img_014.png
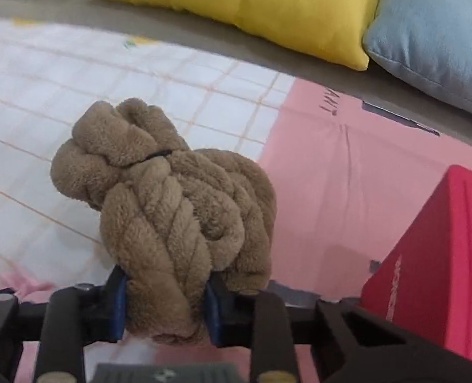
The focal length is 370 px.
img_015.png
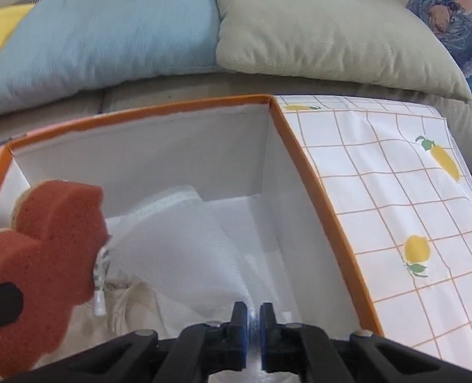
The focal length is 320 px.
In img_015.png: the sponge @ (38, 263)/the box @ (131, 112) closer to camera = the sponge
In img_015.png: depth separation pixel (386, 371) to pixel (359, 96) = 41.2 cm
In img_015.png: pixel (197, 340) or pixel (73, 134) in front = pixel (197, 340)
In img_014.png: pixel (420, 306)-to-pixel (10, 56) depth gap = 26.4 cm
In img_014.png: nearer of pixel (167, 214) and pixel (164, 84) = pixel (167, 214)
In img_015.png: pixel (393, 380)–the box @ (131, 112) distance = 22.4 cm
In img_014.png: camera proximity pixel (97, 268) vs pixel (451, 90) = pixel (97, 268)
